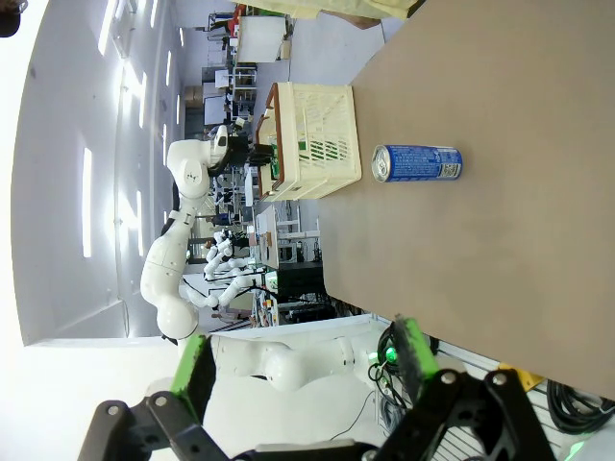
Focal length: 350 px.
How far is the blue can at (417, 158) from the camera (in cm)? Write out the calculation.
Real size: about 5.0 cm
Endpoints: (417, 146), (417, 181)
Apparent size = 181 - 146 = 35 px
Distance = focal length * real size / apparent size = 350 * 5.0 / 35 = 50.0 cm
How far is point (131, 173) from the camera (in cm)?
405.0
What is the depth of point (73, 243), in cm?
261.5
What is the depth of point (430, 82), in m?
0.528
